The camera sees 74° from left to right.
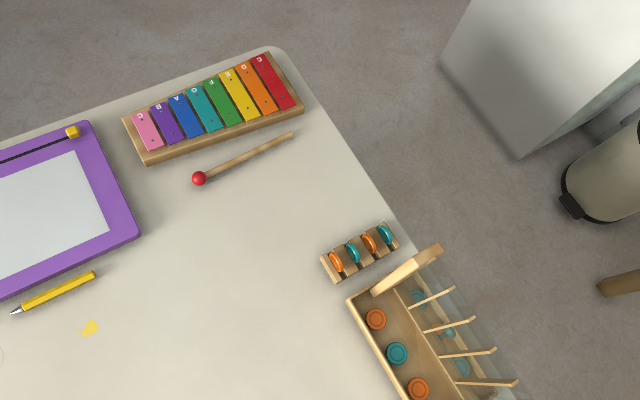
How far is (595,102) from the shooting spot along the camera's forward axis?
1.28 m

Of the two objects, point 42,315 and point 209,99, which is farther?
point 209,99

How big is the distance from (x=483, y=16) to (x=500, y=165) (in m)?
0.50

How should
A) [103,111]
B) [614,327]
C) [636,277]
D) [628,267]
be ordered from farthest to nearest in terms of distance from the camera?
[628,267]
[614,327]
[636,277]
[103,111]

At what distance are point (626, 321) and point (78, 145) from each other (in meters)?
1.58

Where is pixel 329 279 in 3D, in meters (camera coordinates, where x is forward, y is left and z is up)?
(0.651, -0.015, -0.121)

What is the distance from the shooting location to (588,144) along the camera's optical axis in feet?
5.23

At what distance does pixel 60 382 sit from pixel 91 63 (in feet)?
4.04

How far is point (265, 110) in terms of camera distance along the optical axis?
2.346 feet

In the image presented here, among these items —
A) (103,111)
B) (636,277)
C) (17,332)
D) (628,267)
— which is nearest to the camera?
(17,332)

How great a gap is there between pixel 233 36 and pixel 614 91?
127.7cm

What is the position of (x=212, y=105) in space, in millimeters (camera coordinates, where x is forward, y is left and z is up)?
(713, 180, 158)

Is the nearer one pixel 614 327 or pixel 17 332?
pixel 17 332

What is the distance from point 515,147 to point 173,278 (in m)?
1.29

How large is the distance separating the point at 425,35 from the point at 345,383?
1482 mm

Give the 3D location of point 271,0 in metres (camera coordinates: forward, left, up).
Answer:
(1.668, 0.190, 0.781)

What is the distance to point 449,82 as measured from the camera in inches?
63.95

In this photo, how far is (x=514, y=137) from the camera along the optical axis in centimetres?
148.0

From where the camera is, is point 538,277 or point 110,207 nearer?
point 110,207

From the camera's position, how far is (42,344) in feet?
1.87

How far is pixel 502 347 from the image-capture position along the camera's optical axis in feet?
4.16

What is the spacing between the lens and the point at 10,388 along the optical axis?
546 millimetres

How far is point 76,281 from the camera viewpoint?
23.34 inches
